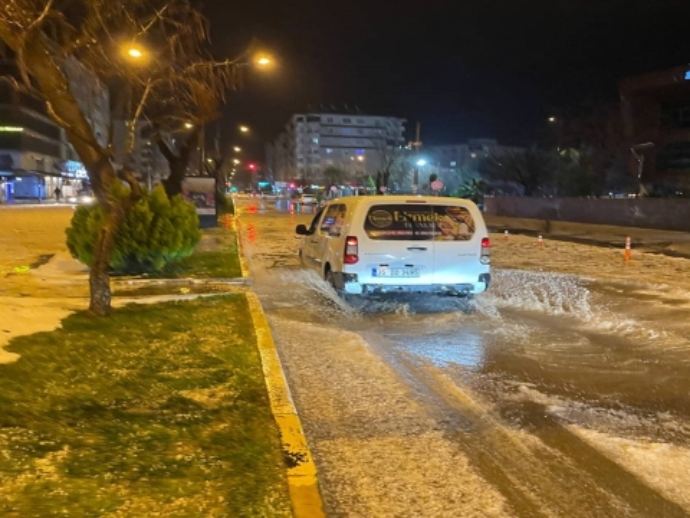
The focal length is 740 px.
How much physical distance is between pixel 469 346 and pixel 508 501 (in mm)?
4347

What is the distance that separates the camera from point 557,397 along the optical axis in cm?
664

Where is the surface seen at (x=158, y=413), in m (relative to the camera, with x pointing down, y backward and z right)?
(1.17, -5.67, -1.41)

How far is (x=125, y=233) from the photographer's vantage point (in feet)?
45.6

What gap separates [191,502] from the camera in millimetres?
4129

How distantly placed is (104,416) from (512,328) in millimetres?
5918

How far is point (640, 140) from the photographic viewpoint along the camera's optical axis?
64755 mm

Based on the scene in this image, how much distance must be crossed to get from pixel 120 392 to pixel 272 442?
1711 mm

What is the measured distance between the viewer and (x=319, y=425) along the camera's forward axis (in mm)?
5898

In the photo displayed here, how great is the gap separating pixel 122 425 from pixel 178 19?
8569 mm

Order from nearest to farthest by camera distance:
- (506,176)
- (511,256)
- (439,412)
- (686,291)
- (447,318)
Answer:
(439,412), (447,318), (686,291), (511,256), (506,176)

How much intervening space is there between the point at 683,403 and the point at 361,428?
300 centimetres

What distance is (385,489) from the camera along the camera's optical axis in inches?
181

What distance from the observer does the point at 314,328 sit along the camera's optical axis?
386 inches

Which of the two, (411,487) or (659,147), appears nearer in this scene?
(411,487)

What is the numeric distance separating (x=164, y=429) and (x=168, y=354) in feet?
7.70

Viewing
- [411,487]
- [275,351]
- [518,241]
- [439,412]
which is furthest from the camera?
[518,241]

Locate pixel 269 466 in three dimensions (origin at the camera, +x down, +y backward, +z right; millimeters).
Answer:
(1311, -4684, -474)

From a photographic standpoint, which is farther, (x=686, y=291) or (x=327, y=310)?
(x=686, y=291)

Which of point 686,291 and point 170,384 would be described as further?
point 686,291

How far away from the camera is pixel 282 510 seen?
4106 millimetres

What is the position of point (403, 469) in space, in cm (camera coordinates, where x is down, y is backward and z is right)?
(141, -494, 39)

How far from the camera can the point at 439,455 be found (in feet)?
17.1
